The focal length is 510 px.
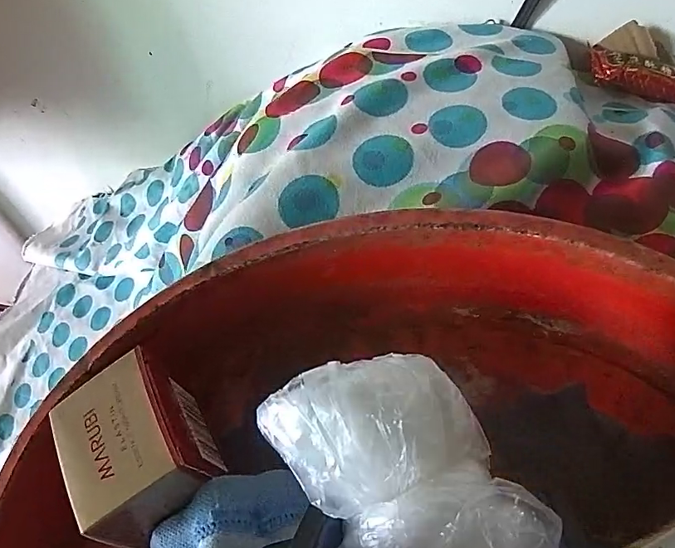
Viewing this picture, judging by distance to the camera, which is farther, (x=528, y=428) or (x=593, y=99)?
(x=593, y=99)

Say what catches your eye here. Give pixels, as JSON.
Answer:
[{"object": "crumpled clear plastic bag", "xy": [417, 511]}]

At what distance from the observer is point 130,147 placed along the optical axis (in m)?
0.465

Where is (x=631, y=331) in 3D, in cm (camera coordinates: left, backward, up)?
(-9.8, -15.0, -1.7)

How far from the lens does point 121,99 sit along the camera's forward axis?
0.412 m

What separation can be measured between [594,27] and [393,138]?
0.148m

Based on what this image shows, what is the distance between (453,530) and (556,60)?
0.235 meters

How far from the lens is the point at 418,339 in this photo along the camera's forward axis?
180 mm

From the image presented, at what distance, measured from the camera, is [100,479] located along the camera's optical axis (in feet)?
0.421

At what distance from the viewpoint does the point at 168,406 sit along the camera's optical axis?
0.466 feet

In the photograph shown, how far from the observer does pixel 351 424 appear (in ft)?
0.359

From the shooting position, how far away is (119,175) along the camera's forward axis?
50.8 cm

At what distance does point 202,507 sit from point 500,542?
0.085m

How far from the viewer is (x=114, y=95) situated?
409mm

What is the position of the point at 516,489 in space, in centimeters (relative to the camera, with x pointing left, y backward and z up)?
(-3.6, -9.4, -4.4)

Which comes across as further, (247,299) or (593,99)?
(593,99)

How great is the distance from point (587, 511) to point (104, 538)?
0.151 metres
